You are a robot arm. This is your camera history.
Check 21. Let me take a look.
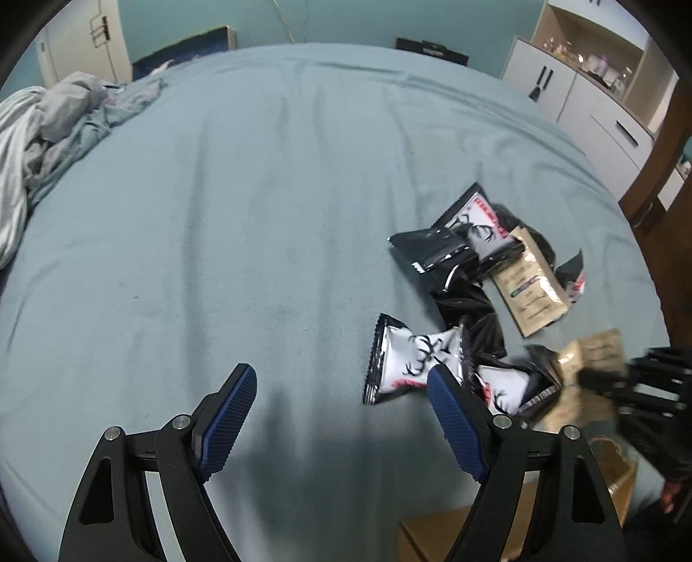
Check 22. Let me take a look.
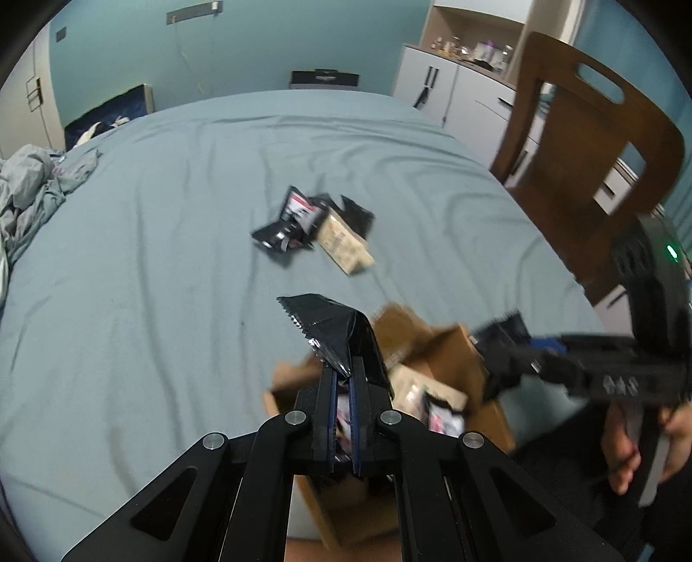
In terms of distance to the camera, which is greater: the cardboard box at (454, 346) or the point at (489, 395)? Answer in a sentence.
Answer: For the cardboard box at (454, 346) versus the point at (489, 395), the deeper object is the cardboard box at (454, 346).
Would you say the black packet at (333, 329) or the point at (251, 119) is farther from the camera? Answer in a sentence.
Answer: Ranking the black packet at (333, 329) and the point at (251, 119) by depth, the farther comes out as the point at (251, 119).
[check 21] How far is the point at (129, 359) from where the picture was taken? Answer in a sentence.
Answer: The point at (129, 359) lies at roughly 14.4 cm from the camera.
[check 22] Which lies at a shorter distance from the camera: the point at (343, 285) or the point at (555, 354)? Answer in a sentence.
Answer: For the point at (343, 285) versus the point at (555, 354), closer to the camera is the point at (555, 354).
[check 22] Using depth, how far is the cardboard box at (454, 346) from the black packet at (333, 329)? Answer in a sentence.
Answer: The 3D distance between the cardboard box at (454, 346) and the black packet at (333, 329) comes to 16.2 cm.
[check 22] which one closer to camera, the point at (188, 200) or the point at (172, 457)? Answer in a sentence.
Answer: Depth-wise, of the point at (188, 200) and the point at (172, 457), the nearer is the point at (172, 457).
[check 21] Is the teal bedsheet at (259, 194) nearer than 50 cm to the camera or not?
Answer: yes
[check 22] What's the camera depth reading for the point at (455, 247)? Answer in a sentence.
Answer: The camera depth at the point at (455, 247) is 38.2 cm.
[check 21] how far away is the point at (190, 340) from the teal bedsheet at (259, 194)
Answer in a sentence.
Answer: Measured point to point, the teal bedsheet at (259, 194) and the point at (190, 340) are 13.3 cm apart.
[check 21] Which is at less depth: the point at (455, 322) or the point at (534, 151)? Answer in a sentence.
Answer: In the comparison between the point at (455, 322) and the point at (534, 151), the closer to the camera is the point at (455, 322).
